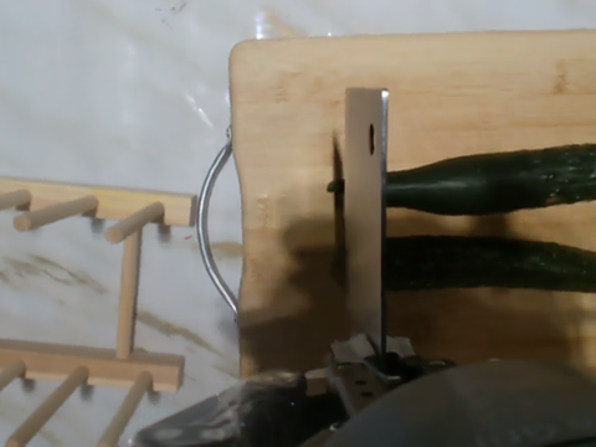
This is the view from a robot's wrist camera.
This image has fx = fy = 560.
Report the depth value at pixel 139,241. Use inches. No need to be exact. 15 inches
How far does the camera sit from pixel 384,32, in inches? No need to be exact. 14 inches
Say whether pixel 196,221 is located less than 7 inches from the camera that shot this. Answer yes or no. No
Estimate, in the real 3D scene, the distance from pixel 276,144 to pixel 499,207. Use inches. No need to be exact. 6 inches
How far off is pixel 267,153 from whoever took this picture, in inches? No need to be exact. 14 inches
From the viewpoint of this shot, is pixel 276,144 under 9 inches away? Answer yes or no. No
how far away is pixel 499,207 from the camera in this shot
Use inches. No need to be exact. 14 inches
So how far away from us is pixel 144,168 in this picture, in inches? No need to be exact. 15 inches
